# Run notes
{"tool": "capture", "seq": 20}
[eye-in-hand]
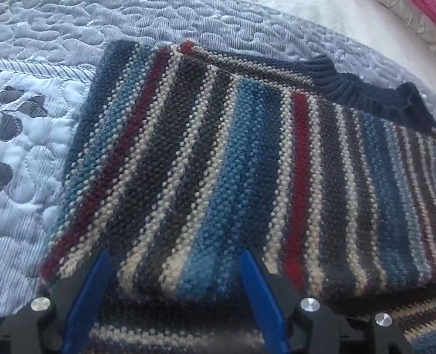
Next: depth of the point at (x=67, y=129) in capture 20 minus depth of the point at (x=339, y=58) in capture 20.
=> -10.9 cm
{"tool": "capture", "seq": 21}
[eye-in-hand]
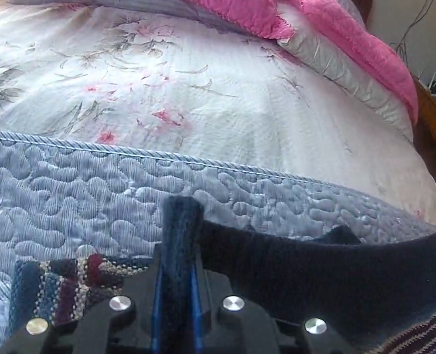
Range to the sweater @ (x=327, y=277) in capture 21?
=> 16.2 cm
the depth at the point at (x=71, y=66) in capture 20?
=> 18.7 cm
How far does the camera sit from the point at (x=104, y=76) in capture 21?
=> 31.9 cm
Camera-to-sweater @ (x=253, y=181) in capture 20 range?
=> 15.5 cm
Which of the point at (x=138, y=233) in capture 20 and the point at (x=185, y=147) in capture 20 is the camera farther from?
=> the point at (x=185, y=147) in capture 20
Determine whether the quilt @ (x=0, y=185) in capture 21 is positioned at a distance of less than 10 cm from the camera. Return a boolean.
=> false
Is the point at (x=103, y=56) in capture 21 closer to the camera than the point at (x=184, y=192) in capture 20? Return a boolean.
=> false
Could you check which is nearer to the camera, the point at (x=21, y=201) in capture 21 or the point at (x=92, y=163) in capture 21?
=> the point at (x=21, y=201) in capture 21
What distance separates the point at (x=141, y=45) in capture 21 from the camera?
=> 41.7 cm
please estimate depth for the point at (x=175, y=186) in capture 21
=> 26.2 cm
